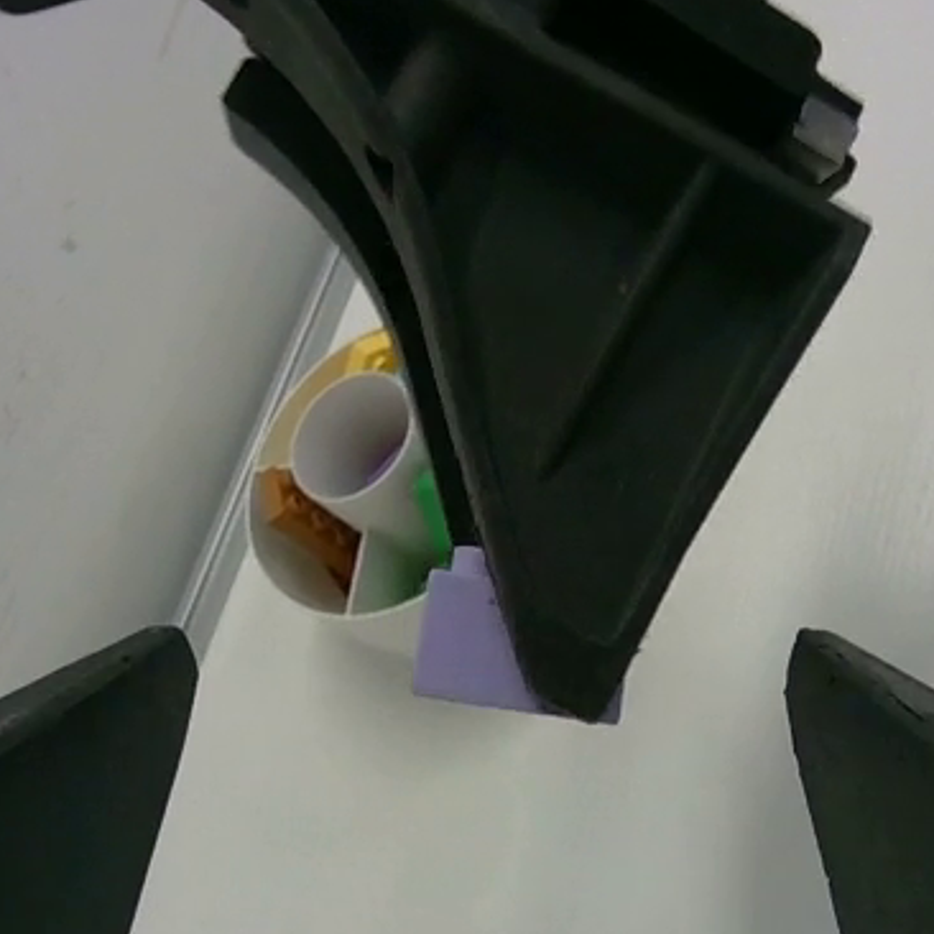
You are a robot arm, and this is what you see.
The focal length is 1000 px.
Q1. Relative to the gripper, how far over to the left or right is the purple lego seen at (468, 657) in inches? Tell me briefly.
A1. Estimate: 0.1 in to the left.

Q2. Say the depth of the purple lego seen at (468, 657). I need it in inches. Answer in a sentence.
A2. The depth is 6.0 in.

